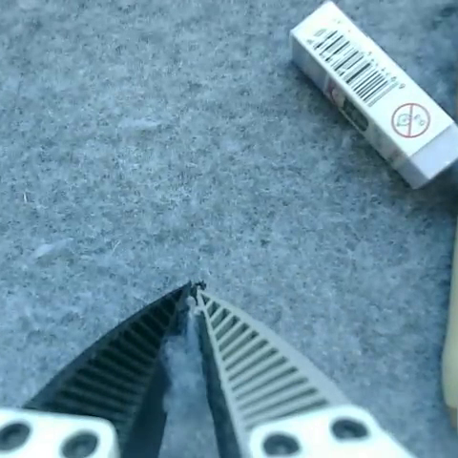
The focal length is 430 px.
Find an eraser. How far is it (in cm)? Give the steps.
Position in the image: (373, 91)
Edge pixels: (301, 22), (446, 167)
Size in pixels = √((446 − 301)² + (167 − 22)²) = 205 px
Actual size ≈ 5.8 cm
Depth = focal length × actual size ÷ size in pixels = 430 × 5.8 ÷ 205 = 12.2 cm
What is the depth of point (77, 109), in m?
0.149
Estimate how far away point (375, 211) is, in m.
0.131
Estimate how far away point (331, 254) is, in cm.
13.1
